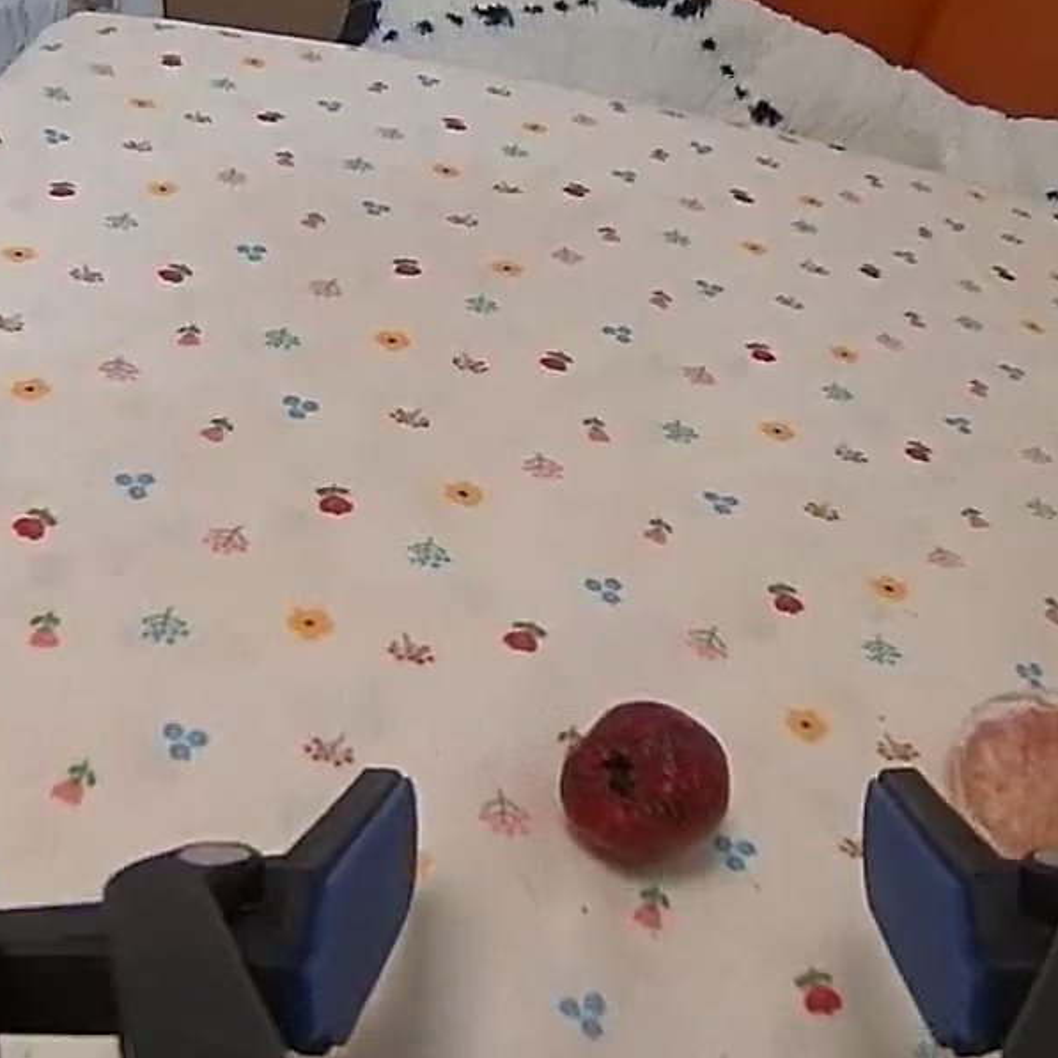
Which side of the frame should the arm head for if it wants to touch the peeled pinkish citrus segment: right or left? Right.
If a detector's box slid from the small dark-red round fruit @ (x=647, y=784) onto the peeled pinkish citrus segment by mistake, did it slide left or right? Right.
